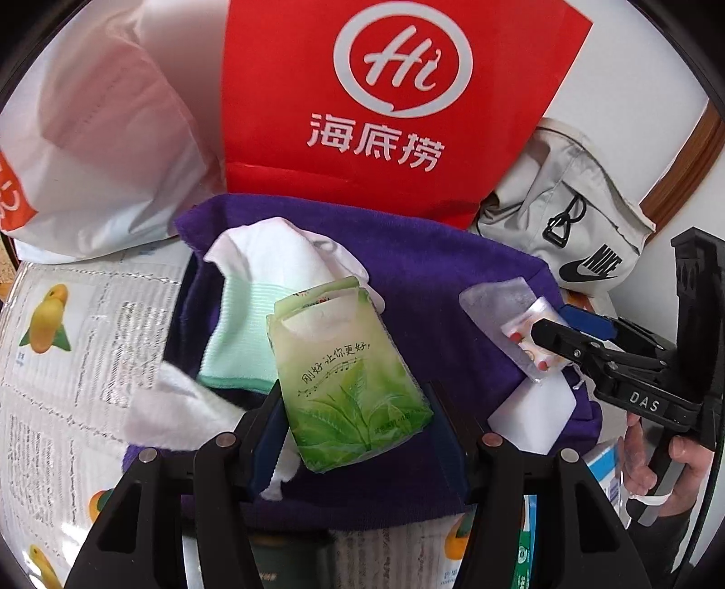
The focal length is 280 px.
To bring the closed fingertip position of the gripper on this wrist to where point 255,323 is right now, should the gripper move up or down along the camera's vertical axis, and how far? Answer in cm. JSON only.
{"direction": "up", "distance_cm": 3.0}

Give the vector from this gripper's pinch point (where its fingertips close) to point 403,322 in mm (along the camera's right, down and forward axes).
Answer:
(34, -29, 76)

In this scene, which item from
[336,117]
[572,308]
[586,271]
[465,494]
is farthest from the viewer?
[586,271]

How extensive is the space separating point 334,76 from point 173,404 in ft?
0.664

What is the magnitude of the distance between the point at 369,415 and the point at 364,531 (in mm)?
101

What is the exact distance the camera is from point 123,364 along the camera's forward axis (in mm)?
136

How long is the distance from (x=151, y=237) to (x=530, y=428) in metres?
0.311

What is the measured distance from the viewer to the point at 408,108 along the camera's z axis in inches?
5.61

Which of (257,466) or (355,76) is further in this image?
(355,76)

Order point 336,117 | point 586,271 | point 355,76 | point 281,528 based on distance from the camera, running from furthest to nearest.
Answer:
1. point 586,271
2. point 336,117
3. point 355,76
4. point 281,528

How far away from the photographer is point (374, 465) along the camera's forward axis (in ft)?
0.494

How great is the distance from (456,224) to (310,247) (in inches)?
6.38

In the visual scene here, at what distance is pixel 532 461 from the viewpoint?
0.065 meters

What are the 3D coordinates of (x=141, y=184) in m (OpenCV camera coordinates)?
(-0.148, -0.089, 0.131)

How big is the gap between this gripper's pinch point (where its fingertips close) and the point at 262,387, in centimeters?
5.0

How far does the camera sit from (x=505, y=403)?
180mm

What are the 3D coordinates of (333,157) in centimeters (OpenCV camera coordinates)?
(-1.8, -11.4, 17.8)

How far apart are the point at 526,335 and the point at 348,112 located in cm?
20.3

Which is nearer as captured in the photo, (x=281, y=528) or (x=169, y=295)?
(x=281, y=528)

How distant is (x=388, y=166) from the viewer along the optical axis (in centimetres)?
18.4

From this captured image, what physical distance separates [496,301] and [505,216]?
0.104 m

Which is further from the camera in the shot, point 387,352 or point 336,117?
point 336,117

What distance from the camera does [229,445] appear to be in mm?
70

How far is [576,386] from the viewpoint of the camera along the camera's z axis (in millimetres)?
195

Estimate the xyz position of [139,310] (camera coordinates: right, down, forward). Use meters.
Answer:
(-0.159, -0.003, 0.156)

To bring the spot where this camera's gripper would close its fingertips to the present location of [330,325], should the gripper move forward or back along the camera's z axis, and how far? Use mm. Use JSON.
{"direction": "back", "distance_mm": 19}

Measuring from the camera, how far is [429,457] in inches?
6.35
